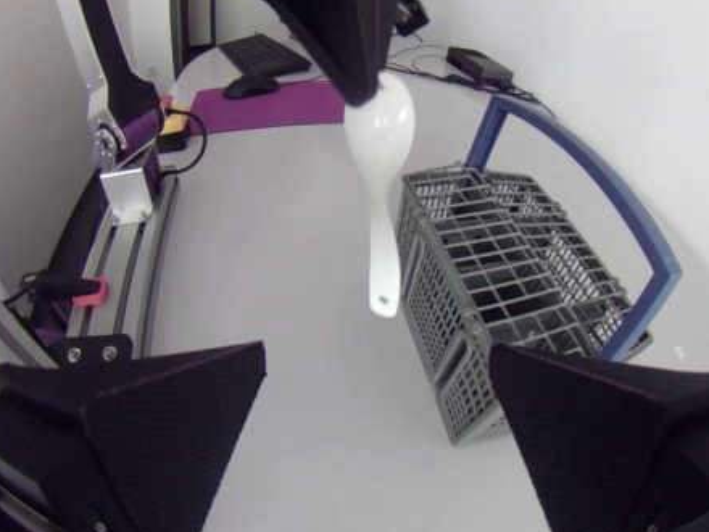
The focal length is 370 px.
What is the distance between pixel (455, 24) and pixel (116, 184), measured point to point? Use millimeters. 1450 millimeters
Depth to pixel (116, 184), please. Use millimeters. 348 millimeters
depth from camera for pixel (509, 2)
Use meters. 0.891 meters
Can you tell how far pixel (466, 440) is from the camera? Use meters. 0.263 meters
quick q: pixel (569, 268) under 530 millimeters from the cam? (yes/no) yes
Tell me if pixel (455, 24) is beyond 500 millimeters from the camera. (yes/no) yes
